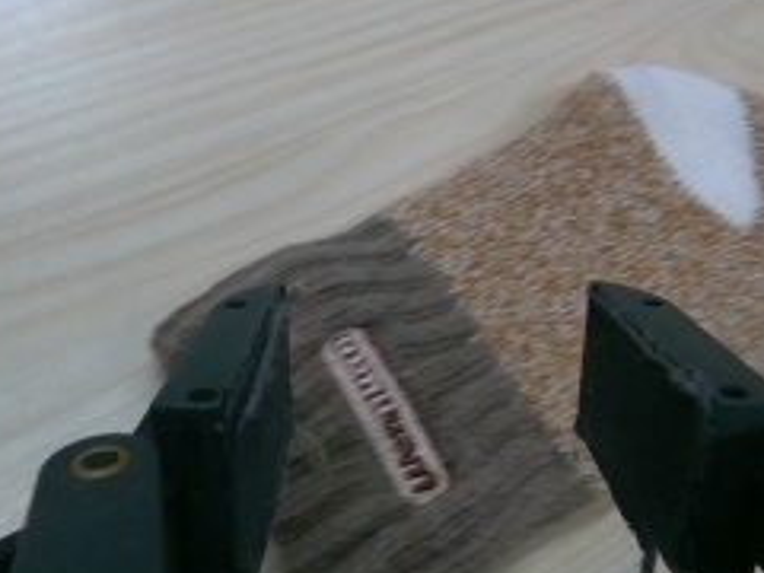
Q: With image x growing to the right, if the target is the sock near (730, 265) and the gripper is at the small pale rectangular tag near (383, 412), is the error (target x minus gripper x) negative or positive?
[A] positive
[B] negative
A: A
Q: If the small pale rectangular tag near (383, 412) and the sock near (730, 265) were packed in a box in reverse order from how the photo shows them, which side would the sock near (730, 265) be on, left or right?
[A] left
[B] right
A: A
